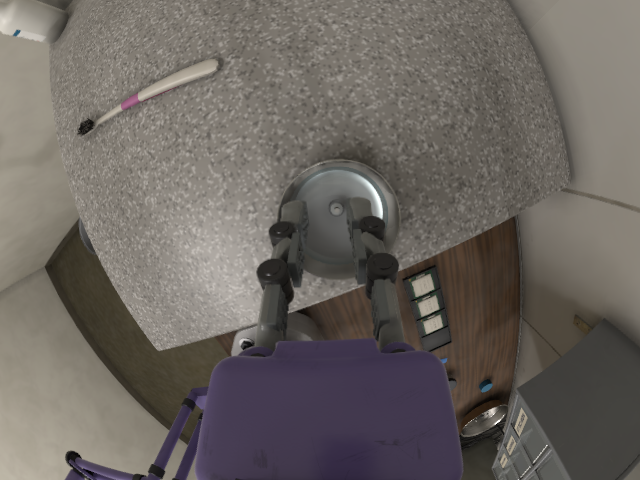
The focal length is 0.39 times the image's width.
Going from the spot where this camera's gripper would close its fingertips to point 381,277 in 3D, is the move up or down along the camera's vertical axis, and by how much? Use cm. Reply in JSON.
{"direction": "down", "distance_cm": 2.1}

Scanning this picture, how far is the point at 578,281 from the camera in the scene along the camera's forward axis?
19.8 cm

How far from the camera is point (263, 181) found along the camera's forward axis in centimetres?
18.8

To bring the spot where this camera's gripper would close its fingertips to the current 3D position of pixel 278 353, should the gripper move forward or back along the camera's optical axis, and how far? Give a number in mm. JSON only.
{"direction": "back", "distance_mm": 69}

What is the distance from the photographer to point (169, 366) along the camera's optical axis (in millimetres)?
1437

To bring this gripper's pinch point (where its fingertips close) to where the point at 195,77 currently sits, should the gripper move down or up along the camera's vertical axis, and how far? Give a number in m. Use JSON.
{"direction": "up", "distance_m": 0.127}

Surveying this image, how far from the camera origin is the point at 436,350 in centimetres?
39.7

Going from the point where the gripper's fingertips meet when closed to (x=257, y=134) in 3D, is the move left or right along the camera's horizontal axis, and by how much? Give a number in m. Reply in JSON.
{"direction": "left", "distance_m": 0.052}

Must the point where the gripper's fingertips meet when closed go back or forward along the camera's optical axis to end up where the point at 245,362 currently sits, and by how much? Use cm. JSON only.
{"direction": "back", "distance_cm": 7.4}

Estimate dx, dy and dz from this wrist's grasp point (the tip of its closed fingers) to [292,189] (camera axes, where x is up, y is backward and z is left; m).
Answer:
(0.028, -0.037, 0.023)

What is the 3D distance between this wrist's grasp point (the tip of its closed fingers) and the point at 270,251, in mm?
89

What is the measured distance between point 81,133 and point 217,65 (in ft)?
0.57

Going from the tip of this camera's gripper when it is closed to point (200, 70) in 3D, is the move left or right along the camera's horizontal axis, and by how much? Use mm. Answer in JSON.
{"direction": "left", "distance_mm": 101}

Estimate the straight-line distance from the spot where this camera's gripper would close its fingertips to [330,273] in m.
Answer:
0.06

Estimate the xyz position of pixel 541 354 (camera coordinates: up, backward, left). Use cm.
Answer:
(-22.5, -31.1, -43.5)

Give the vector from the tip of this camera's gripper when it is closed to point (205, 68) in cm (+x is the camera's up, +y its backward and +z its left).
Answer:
(13.1, -2.2, 9.6)

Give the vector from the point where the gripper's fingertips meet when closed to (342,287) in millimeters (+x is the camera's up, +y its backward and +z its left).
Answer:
(-49, -83, -16)

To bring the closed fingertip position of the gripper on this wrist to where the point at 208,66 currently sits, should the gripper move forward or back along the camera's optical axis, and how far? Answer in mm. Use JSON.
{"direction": "forward", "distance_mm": 21}
